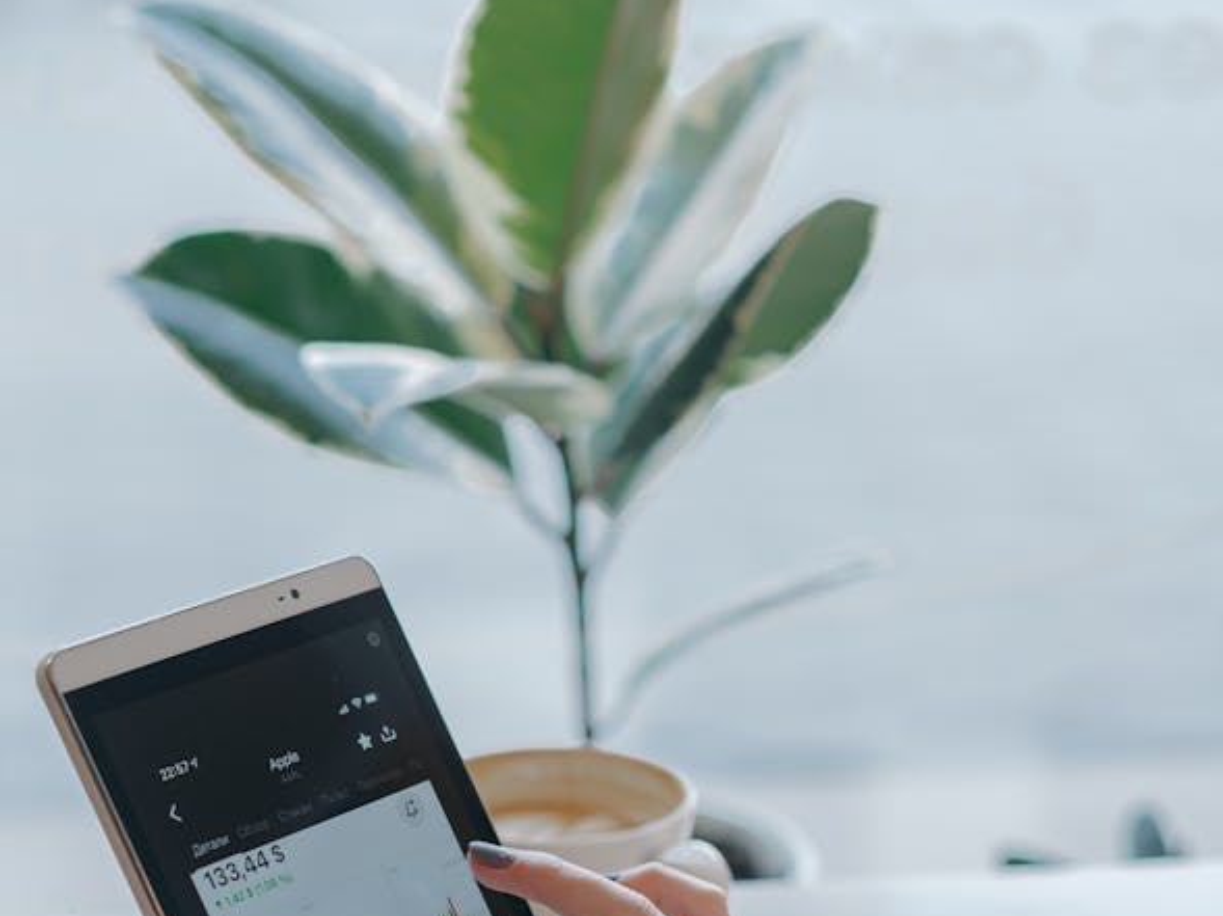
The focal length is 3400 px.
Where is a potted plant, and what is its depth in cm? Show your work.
Pixel: (513, 248)
Opposite edges: (165, 3), (864, 561)
Size in the image = sqrt((864 - 165)^2 + (561 - 3)^2) = 894 px
Physical size ≈ 38.4 cm
Depth = focal length * physical size / size in the image = 3400 * 38.4 / 894 = 146.0 cm
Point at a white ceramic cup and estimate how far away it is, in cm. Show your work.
Pixel: (592, 817)
Opposite edges: (472, 777), (729, 869)
Size in the image = sqrt((729 - 472)^2 + (869 - 777)^2) = 273 px
Physical size ≈ 8.8 cm
Depth = focal length * physical size / size in the image = 3400 * 8.8 / 273 = 109.6 cm
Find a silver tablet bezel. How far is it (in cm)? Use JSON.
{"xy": [206, 630], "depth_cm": 97.0}
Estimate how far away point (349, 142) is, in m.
1.445
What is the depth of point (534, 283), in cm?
147.6
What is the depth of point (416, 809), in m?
0.985
